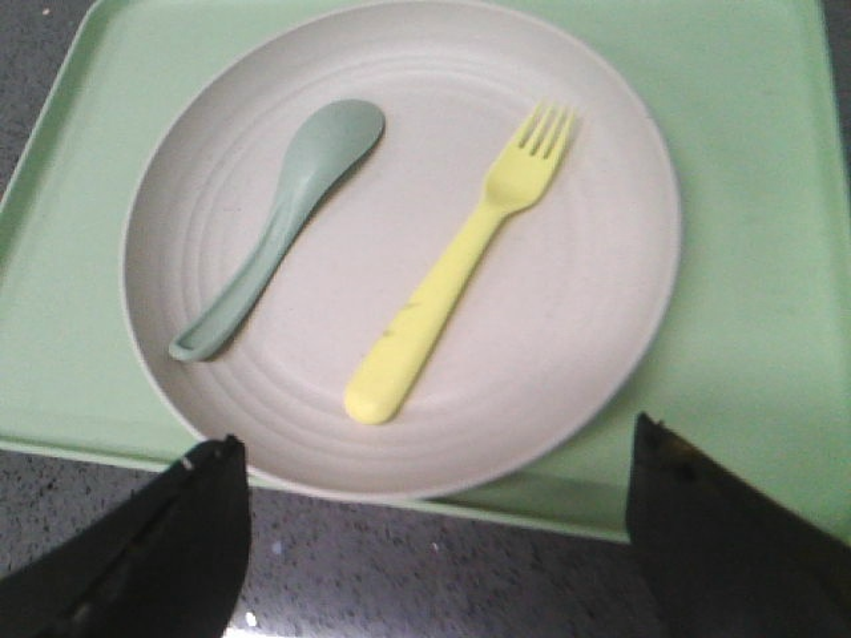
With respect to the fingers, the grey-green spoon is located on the left.
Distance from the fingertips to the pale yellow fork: 154 millimeters.
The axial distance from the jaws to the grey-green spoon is 184 millimeters.
